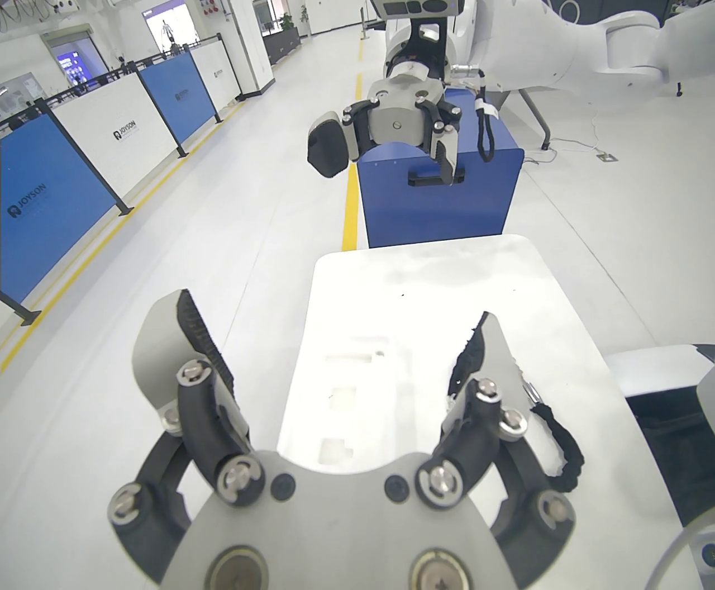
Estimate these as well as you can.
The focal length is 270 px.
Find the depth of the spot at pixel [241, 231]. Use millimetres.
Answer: The depth is 2129 millimetres.
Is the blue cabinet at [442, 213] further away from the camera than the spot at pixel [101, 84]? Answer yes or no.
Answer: No
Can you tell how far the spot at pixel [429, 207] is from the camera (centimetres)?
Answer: Roughly 74.7 centimetres.
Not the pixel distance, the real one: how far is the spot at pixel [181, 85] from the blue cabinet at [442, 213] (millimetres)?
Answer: About 4858 millimetres.
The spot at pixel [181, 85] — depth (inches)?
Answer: Maybe 144.3 inches.
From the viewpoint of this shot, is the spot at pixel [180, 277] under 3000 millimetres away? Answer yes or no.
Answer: Yes
